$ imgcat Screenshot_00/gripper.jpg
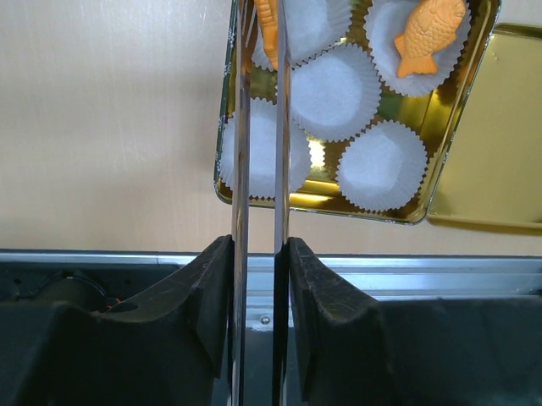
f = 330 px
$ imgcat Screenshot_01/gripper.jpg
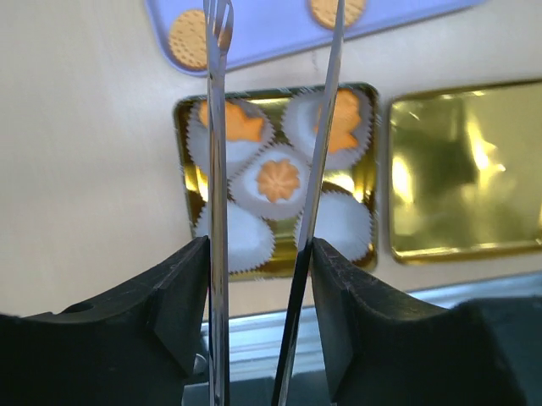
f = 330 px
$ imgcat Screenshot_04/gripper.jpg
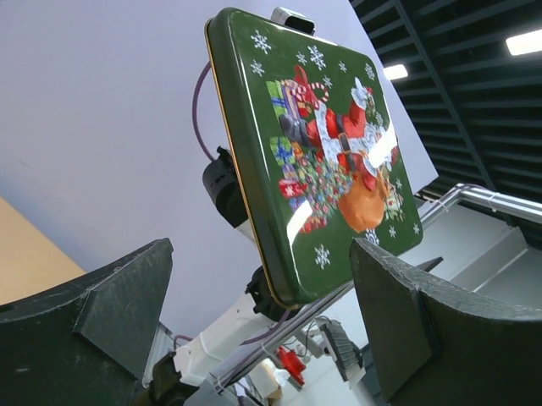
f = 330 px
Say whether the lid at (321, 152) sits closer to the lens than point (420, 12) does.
yes
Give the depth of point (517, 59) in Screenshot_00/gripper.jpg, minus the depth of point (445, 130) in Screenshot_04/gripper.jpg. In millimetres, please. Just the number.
-2898
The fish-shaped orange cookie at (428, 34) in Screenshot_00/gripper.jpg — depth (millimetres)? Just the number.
229
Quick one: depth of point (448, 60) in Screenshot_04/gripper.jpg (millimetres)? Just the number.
2694
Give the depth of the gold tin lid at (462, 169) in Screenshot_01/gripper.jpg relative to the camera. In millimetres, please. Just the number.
331
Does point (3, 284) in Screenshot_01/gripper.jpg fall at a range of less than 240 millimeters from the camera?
no
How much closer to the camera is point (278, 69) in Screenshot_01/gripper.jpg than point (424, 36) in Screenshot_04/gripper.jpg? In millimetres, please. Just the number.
2401
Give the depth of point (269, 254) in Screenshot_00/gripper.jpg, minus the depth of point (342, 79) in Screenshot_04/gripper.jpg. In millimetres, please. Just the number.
98
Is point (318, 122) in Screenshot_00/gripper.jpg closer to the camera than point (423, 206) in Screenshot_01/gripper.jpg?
yes
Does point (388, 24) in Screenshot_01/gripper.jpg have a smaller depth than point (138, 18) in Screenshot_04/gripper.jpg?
yes
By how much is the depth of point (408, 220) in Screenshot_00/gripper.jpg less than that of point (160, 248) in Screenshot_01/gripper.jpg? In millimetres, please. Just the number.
89
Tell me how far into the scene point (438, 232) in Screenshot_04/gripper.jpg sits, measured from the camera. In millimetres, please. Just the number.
3611
